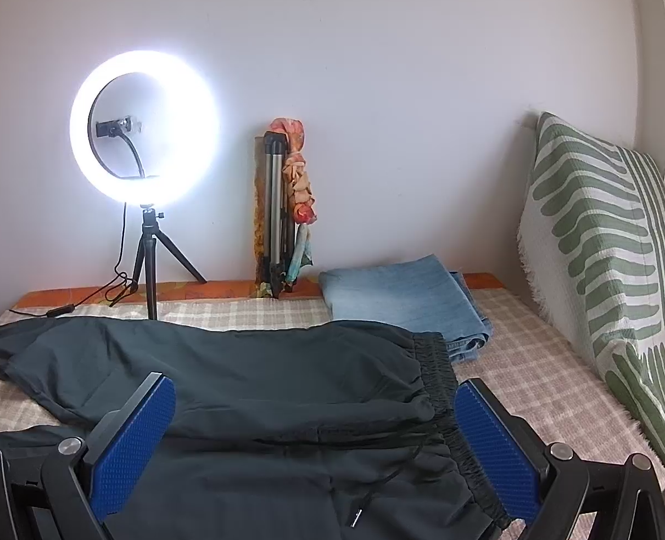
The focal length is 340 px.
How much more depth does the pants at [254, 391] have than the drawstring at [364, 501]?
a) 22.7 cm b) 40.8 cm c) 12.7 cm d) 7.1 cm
c

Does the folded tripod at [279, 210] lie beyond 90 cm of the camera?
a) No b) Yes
a

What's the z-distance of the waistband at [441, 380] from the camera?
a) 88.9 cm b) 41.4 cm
b

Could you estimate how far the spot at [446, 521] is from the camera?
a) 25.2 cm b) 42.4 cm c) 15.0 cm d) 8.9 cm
a

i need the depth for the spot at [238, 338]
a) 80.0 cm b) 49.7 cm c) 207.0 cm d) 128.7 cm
b

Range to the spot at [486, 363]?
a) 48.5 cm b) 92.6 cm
a

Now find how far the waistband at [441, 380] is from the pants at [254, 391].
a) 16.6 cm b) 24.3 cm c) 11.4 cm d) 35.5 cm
b

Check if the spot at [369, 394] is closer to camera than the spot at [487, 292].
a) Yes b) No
a

